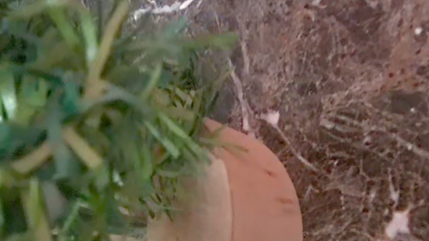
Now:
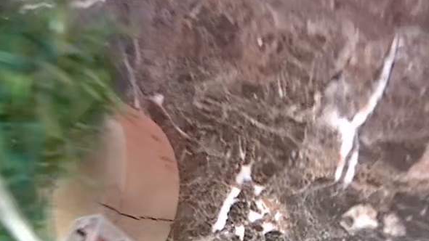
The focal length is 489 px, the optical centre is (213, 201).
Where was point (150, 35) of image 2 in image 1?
[262, 35]
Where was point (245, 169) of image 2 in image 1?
[399, 216]
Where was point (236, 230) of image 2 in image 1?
out of view
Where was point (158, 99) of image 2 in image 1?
[272, 118]
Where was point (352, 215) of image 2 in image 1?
out of view
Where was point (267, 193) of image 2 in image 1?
out of view
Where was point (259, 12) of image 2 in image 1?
out of view
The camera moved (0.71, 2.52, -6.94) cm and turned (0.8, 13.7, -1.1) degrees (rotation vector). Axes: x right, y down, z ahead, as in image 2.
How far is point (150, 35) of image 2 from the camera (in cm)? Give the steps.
Match in image 1: (262, 35)
Lens distortion: small, but non-square pixels can throw off triangulation
Estimated depth: about 31.6 cm
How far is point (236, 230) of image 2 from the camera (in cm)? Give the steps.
Match in image 1: out of view, so can't triangulate
Estimated depth: about 26.3 cm
